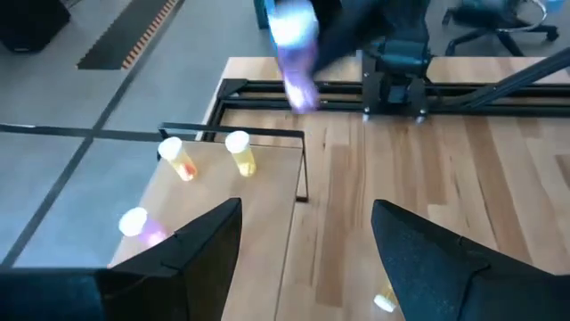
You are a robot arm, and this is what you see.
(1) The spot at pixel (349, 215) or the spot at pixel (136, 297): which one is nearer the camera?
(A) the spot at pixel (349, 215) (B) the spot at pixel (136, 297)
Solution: (B) the spot at pixel (136, 297)
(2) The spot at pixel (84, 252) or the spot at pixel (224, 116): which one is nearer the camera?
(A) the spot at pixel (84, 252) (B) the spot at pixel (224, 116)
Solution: (B) the spot at pixel (224, 116)
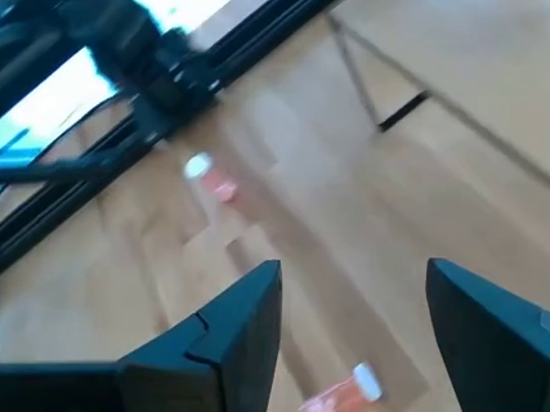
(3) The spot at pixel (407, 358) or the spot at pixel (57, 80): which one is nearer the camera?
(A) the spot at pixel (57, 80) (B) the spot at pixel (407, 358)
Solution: (B) the spot at pixel (407, 358)
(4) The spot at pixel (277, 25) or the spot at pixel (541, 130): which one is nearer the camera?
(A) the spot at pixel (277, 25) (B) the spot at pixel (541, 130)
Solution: (B) the spot at pixel (541, 130)
